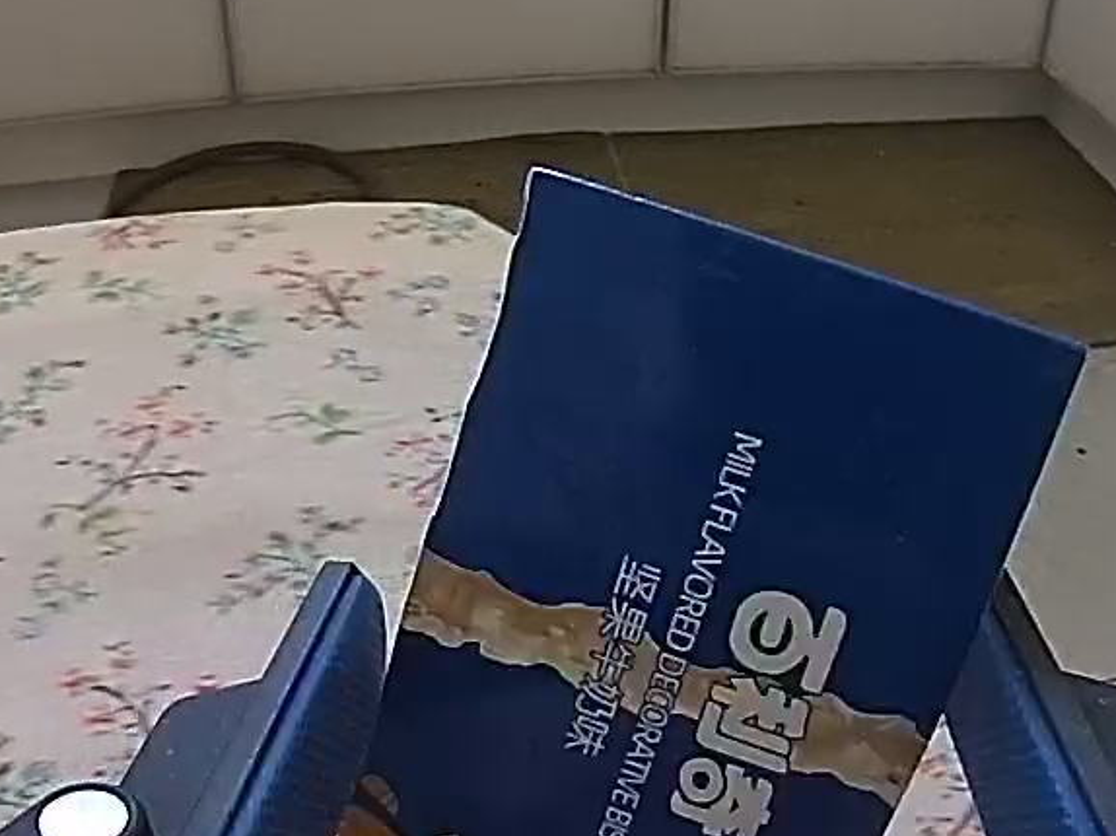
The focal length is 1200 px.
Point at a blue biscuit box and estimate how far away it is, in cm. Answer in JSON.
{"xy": [737, 492], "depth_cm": 10.3}
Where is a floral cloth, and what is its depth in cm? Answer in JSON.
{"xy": [24, 483], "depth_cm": 39.1}
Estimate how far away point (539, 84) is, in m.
1.120
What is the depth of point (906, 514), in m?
0.100
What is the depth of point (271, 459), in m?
0.415
